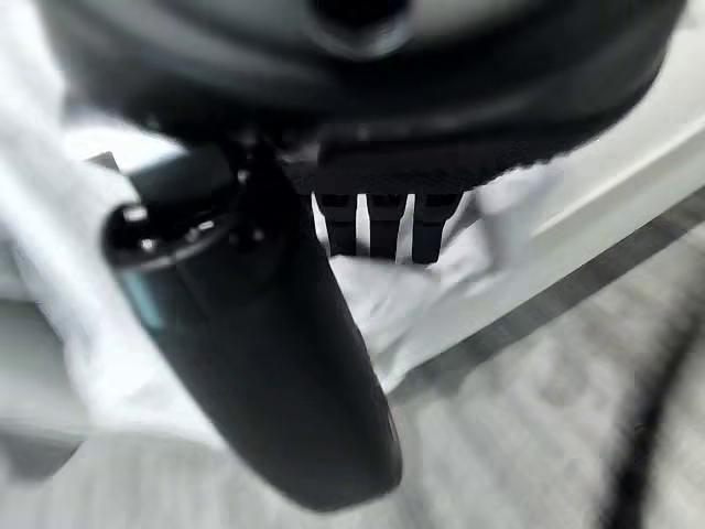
How far back from the lens is point <289, 148>, in inches?

about 2.6in

How far back from the lens is point <347, 147>, in inches?

about 2.6in

How far back from the lens is point <161, 127>, in inches?

about 2.4in

How far back from the lens is point <618, 56>, in inches?

about 3.0in

How far back from the lens is point <348, 401>, in inches?

about 3.6in

How far back from the lens is point <473, 181>, in inches?

about 3.1in

